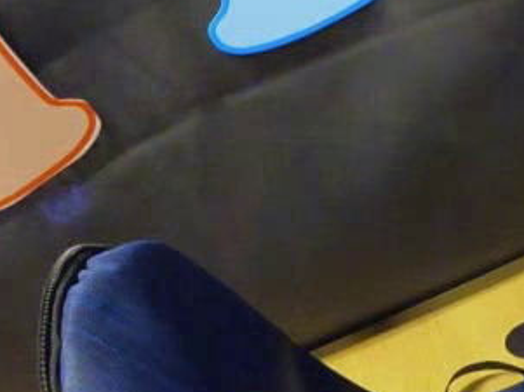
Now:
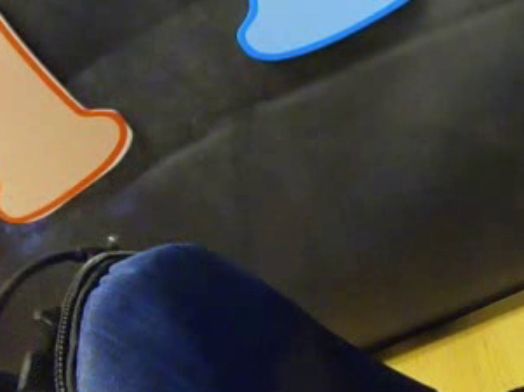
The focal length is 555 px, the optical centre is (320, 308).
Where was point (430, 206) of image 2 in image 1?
[387, 197]
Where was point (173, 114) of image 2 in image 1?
[141, 105]
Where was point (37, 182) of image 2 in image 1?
[3, 171]
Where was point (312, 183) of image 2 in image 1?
[274, 174]
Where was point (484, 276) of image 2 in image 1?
[437, 265]
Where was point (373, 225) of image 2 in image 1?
[331, 215]
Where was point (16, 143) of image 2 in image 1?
out of view
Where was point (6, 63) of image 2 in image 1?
out of view
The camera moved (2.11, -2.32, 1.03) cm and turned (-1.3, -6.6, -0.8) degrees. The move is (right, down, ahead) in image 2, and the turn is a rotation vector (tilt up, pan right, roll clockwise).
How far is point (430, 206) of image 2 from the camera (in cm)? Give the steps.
Same point in image 1: (387, 197)
Lens distortion: too large to triangulate
Estimated depth ≈ 45.2 cm
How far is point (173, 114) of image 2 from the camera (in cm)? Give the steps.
Same point in image 1: (141, 105)
Lens distortion: too large to triangulate
Estimated depth ≈ 39.7 cm
